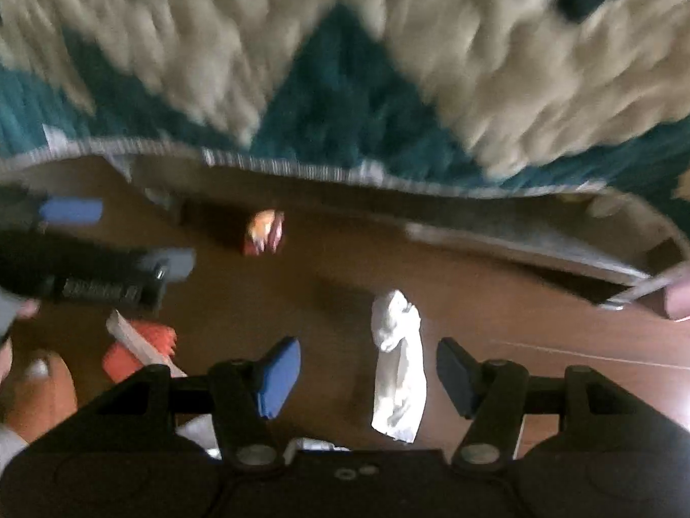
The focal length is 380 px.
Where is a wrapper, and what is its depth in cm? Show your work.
Location: (264, 230)
Edges: (245, 230), (282, 235)
Size in pixels = sqrt((282 - 245)^2 + (235 - 230)^2) = 37 px
Physical size: about 4.2 cm
Distance = focal length * physical size / size in pixels = 380 * 4.2 / 37 = 43.1 cm
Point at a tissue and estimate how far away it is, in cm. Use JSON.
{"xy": [398, 369], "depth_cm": 36.0}
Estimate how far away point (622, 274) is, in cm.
30.1
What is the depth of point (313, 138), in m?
0.18
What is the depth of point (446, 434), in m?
0.34
